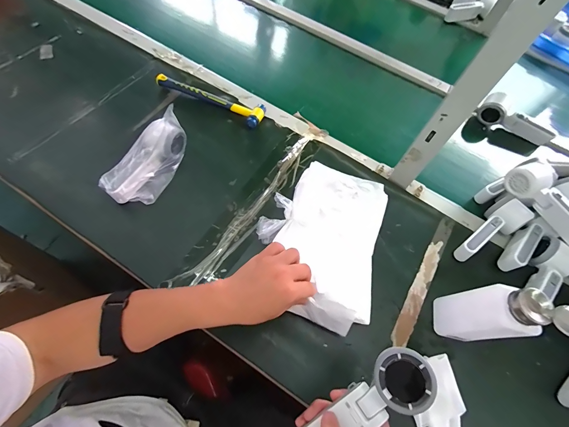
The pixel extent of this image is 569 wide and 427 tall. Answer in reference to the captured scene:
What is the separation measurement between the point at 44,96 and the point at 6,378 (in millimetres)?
547

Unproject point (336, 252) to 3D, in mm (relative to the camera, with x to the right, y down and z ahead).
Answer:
(82, 61, 457)

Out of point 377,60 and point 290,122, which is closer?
point 290,122

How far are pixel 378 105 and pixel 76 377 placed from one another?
33.31 inches

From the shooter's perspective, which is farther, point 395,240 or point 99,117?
point 99,117

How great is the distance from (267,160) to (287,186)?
78 mm

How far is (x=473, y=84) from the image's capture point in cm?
36.7

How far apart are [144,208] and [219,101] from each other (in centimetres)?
27.9

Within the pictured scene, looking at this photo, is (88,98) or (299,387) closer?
(299,387)

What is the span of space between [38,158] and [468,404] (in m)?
0.834

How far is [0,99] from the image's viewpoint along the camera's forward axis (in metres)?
0.582

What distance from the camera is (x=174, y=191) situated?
639mm

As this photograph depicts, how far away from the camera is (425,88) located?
2.315ft

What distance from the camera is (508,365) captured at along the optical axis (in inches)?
17.91

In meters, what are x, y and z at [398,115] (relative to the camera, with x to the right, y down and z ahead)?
(0.266, -0.227, 0.675)

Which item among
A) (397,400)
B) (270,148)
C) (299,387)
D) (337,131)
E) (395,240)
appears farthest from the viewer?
(337,131)

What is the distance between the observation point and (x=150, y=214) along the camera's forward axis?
63.0 centimetres

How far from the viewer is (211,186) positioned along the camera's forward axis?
67.0cm

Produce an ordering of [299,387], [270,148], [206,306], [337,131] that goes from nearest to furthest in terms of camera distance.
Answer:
[206,306] → [299,387] → [270,148] → [337,131]

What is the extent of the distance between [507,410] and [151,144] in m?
0.693

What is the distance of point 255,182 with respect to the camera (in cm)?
56.0

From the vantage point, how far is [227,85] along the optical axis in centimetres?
67.1

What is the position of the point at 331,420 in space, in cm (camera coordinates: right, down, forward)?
(4.9, 21.5, 30.2)
